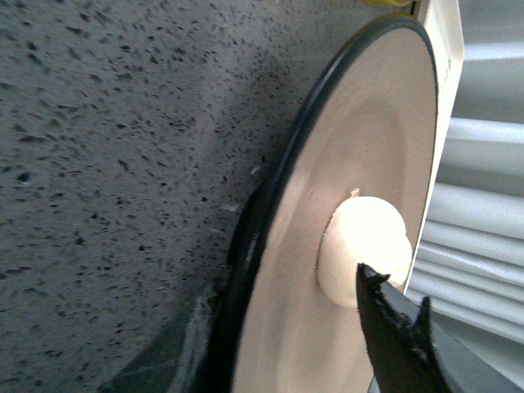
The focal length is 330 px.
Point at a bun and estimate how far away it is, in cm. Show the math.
Location: (363, 238)
Edges: (342, 306), (388, 203)
Size in the image = sqrt((388 - 342)**2 + (306 - 203)**2) = 113 px
Physical size ~ 5.6 cm
Depth = focal length * physical size / size in the image = 330 * 5.6 / 113 = 16.4 cm
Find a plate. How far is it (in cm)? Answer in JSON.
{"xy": [360, 124], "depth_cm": 15.4}
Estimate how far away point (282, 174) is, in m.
0.071
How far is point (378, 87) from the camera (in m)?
0.133
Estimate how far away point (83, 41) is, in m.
0.080
